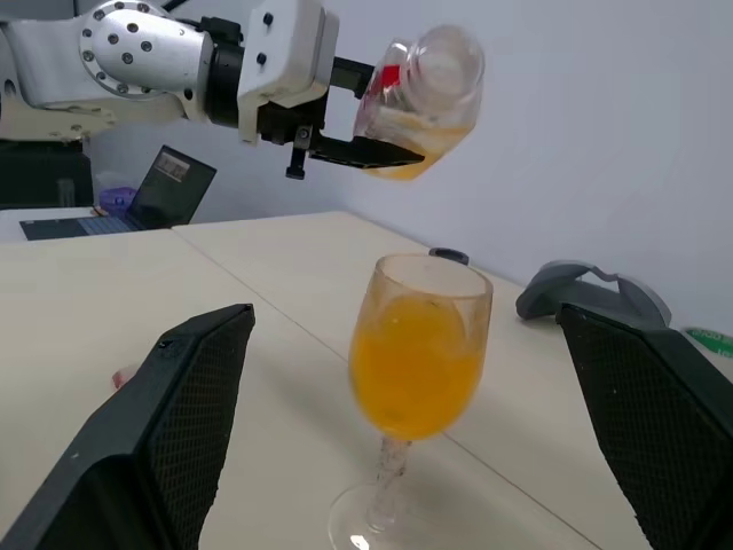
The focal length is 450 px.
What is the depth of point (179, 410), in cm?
6.6
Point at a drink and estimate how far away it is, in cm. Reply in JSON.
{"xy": [430, 149], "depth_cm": 27.3}
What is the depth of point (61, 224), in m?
0.897
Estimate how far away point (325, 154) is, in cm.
27.7
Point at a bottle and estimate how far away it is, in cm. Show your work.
Position in the image: (430, 97)
Opposite edges: (368, 85), (476, 120)
Size in pixels = sqrt((476 - 368)^2 + (120 - 85)^2) = 114 px
Physical size ≈ 6.2 cm
Distance from the camera = focal length * physical size / size in pixels = 450 * 6.2 / 114 = 24.5 cm
